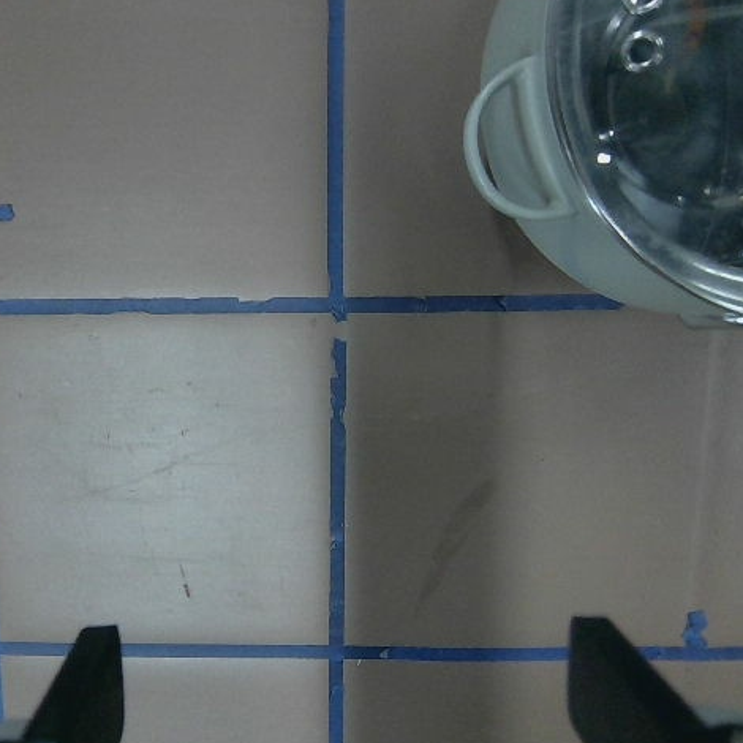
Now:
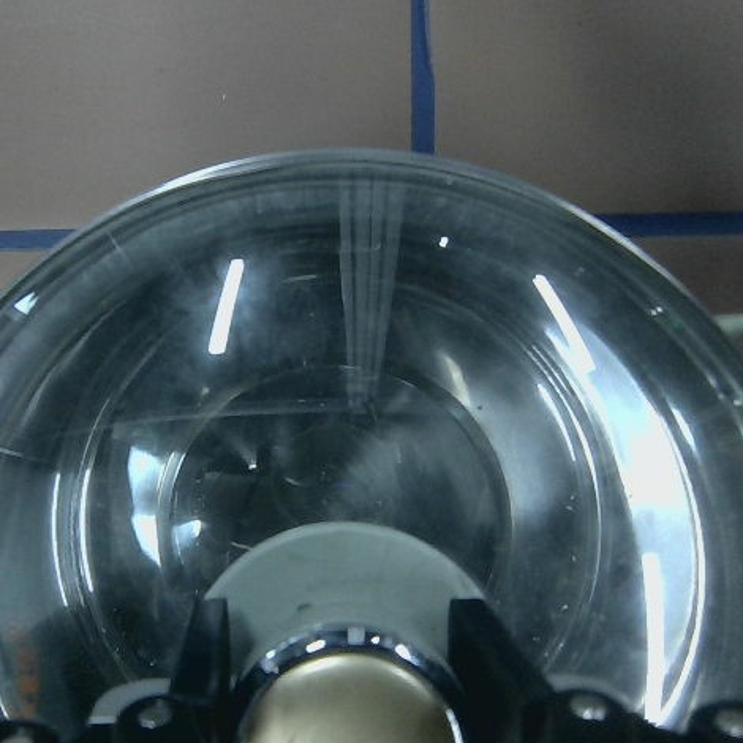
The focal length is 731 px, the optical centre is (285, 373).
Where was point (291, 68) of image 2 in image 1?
out of view
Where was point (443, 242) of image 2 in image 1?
out of view
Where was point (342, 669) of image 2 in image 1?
out of view
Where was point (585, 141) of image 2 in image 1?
out of view
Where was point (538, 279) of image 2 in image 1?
out of view
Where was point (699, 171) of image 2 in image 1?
out of view
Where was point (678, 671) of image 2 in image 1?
out of view
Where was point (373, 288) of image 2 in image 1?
out of view
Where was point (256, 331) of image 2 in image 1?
out of view
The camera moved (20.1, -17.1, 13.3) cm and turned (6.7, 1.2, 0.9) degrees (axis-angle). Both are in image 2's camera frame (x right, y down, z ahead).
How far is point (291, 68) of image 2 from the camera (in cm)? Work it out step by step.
Same point in image 1: out of view, so can't triangulate
Estimated depth ≈ 31.0 cm
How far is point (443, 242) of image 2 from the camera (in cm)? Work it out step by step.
Same point in image 1: out of view, so can't triangulate
Estimated depth ≈ 20.4 cm
